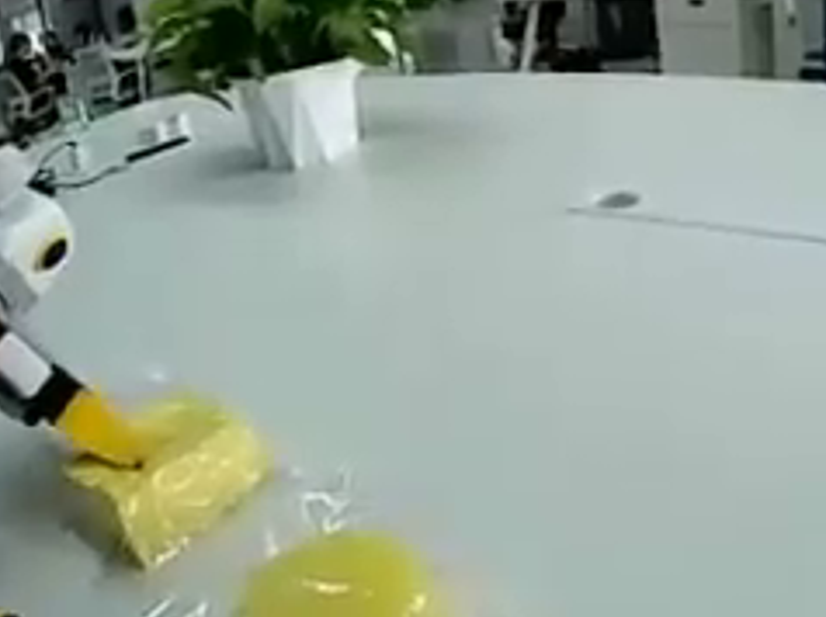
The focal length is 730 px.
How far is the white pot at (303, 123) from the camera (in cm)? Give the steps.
Physical span ~ 14.0 cm
Opposite edges: (251, 130), (356, 107)
Span in pixels = sqrt((356 - 251)**2 + (130 - 107)**2) = 107 px
Distance = focal length * physical span / span in pixels = 730 * 14.0 / 107 = 95.5 cm
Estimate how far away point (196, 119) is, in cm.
152.3
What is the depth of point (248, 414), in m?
0.427
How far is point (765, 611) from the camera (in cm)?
24.7
